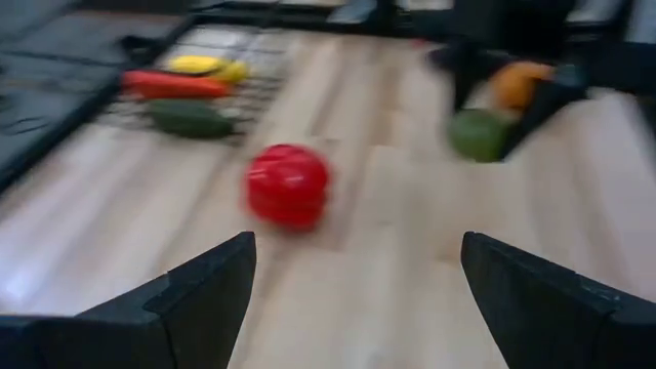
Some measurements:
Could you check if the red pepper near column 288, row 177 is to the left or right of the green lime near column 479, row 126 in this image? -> left
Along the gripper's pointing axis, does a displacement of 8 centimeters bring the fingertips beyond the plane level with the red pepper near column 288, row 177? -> no
